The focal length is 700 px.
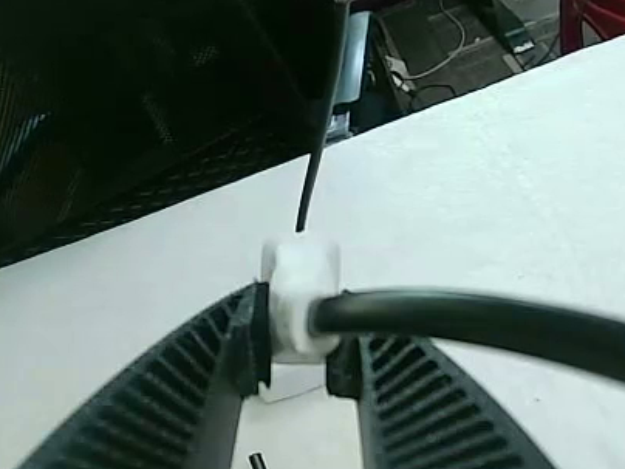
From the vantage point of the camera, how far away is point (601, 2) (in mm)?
1194

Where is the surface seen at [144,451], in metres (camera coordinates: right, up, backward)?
(-0.022, -0.028, -0.093)

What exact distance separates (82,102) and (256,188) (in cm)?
34.8

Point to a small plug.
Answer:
(297, 279)

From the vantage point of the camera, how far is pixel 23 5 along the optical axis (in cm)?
62.9

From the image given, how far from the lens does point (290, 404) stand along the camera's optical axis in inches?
13.25

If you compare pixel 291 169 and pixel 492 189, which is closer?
pixel 492 189

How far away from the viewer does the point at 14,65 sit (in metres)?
0.680

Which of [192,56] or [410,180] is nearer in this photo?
[410,180]

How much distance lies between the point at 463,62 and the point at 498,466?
187.4 cm

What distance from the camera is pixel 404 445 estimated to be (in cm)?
9.3

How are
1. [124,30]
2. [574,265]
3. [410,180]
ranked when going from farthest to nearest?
[124,30] → [410,180] → [574,265]

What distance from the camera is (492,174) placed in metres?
0.405

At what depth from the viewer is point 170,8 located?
26.13 inches

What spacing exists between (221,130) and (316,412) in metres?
0.509

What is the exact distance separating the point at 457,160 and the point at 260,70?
0.359 metres

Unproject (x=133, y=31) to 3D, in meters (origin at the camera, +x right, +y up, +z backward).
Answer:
(-0.174, 0.198, -0.679)

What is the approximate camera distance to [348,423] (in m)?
0.318
